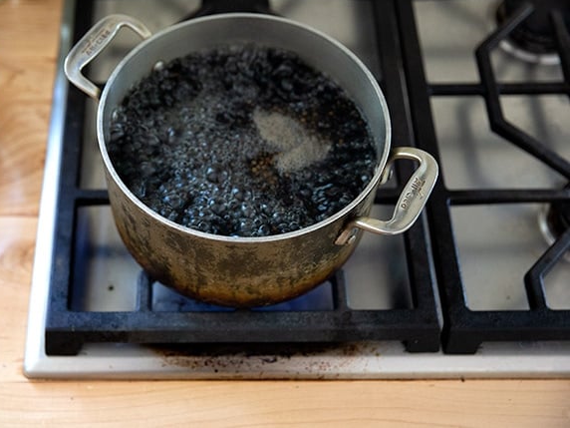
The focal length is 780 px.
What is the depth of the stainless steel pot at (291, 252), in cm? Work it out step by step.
Edge pixels: (101, 159), (436, 161)
Real size ~ 27.0 cm
Size in pixels = sqrt((436 - 101)**2 + (161 - 159)**2) = 335 px
Distance = focal length * real size / size in pixels = 780 * 27.0 / 335 = 62.9 cm
